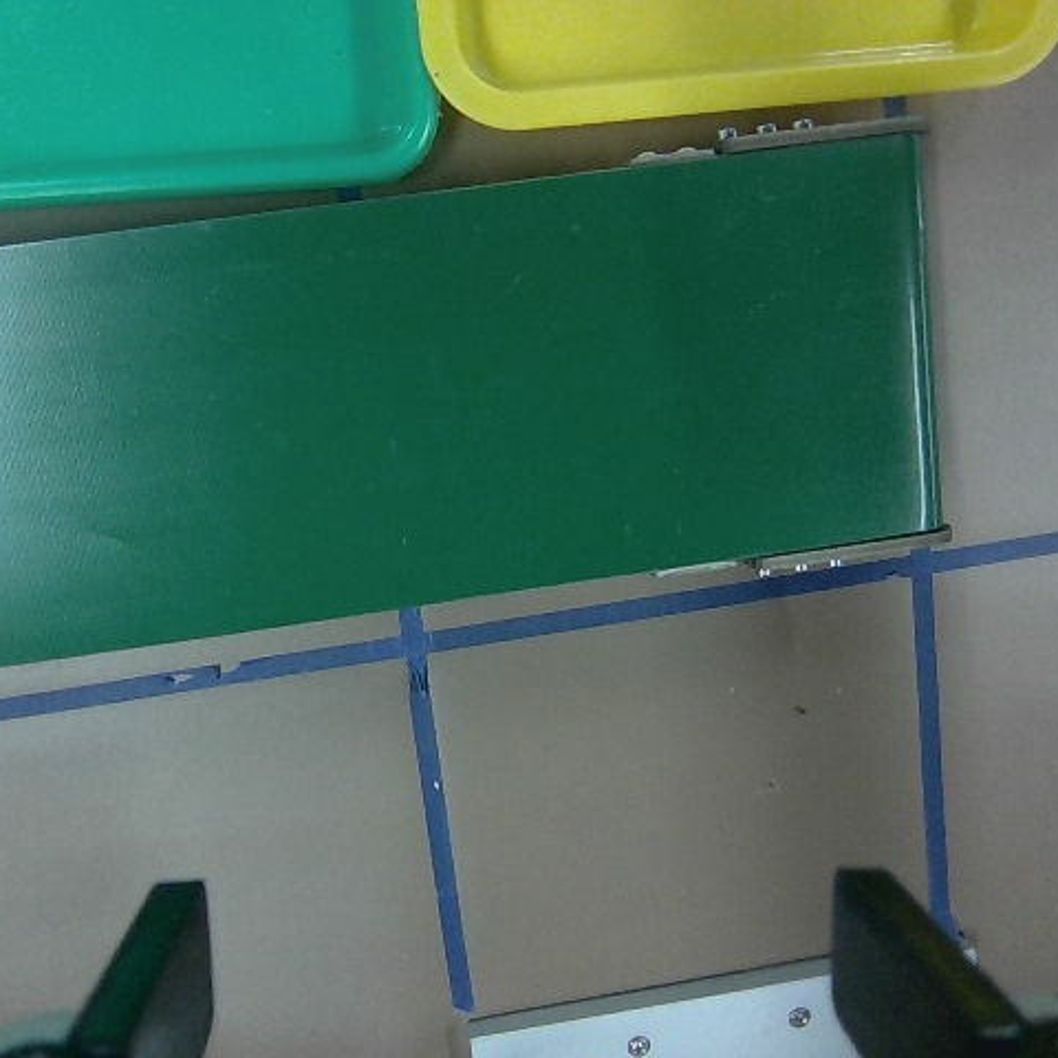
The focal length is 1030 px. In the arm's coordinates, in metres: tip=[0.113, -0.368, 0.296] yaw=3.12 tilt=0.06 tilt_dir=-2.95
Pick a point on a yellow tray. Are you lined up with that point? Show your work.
Yellow tray: at (519, 65)
Spot straight below the gripper: (425, 593)
Error right in the image ~ 0.043 m
Error up in the image ~ 0.224 m
Image right, in the arm's axes = (cos(yaw), sin(yaw)) = (cos(3.12), sin(3.12)) = (-1.000, 0.022)
Image up, in the arm's axes = (-sin(yaw), cos(yaw)) = (-0.022, -1.000)
Move = error right * image right + error up * image up = 0.043 * (-1.000, 0.022) + 0.224 * (-0.022, -1.000) = (-0.048, -0.223) m
Goal = tip + move = (0.113, -0.368) + (-0.048, -0.223) = (0.065, -0.591) m
Length of the move = sqrt((-0.048)**2 + (-0.223)**2) = 0.228 m
Lined up (within 0.02 m)? 0.228 >= 0.02, so no
